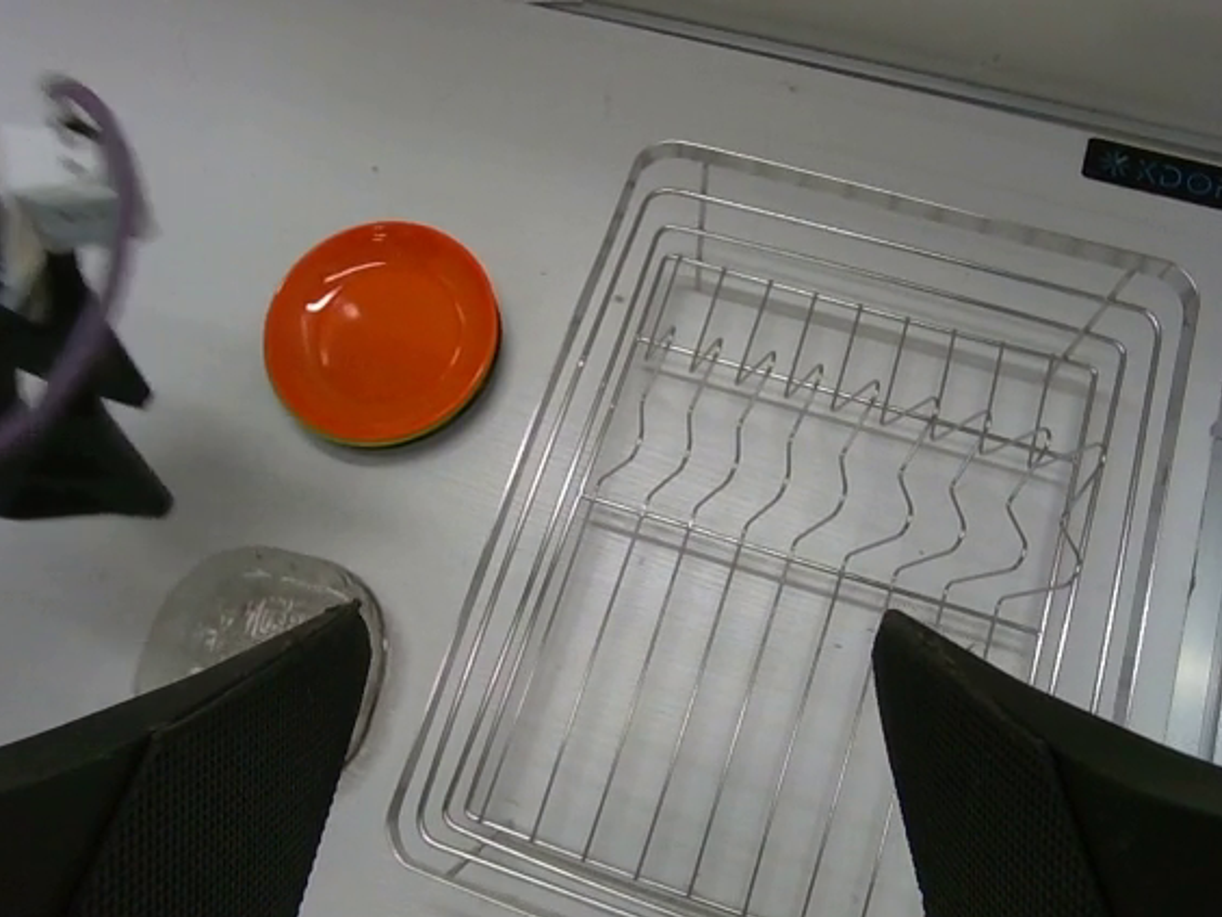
Which horizontal direction should the dish rack at (839,402) be moved so that it is in the centre of the image, not off to one side? -> left
Toward which side of the frame must the dish rack at (839,402) be moved to get to the orange plate at (382,324)? Say left or right. -> left
Is the orange plate at (382,324) broader than 0.3 metres? -> no
